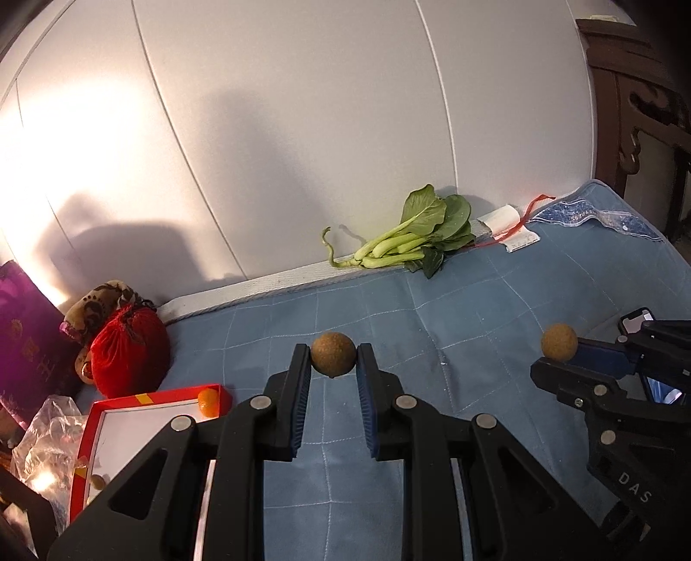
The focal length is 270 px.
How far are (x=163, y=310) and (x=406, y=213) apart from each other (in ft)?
1.59

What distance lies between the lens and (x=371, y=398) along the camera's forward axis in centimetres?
8.4

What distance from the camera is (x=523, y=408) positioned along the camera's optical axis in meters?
0.18

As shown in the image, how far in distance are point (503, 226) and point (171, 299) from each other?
0.64 meters

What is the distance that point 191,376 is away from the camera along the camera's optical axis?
0.32 meters

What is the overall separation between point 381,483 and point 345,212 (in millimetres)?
361

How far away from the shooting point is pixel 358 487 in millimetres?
179

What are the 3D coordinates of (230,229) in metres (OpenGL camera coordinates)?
(-0.165, 0.088, -0.406)

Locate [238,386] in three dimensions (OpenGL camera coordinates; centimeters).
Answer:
(-11.4, -12.5, -29.4)

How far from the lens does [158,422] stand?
10.23 inches

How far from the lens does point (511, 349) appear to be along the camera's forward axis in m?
0.23

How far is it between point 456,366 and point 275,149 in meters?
0.36

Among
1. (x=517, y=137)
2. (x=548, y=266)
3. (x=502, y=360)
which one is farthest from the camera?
(x=517, y=137)

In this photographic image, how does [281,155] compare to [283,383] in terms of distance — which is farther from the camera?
[281,155]

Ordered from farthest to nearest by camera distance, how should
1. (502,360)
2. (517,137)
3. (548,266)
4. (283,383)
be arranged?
1. (517,137)
2. (548,266)
3. (502,360)
4. (283,383)

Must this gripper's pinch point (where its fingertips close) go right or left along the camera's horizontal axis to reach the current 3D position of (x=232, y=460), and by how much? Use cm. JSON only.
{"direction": "left", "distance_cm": 2.5}

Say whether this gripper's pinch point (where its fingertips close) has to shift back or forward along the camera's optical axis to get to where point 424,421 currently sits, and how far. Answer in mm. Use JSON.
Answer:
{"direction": "back", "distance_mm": 61}

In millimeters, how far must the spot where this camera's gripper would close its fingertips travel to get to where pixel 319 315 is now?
223

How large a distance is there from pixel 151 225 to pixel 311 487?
458 mm

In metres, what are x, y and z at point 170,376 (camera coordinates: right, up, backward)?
(-0.243, -0.140, -0.332)

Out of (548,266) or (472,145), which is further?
(472,145)

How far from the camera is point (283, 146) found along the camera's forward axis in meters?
0.33

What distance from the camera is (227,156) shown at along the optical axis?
335mm

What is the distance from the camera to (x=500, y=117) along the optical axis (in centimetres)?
30.0

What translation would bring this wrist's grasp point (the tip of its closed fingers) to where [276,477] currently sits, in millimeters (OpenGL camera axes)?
(-53, -149, -70)

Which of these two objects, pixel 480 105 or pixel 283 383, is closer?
pixel 283 383

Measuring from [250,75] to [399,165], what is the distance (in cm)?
25.2
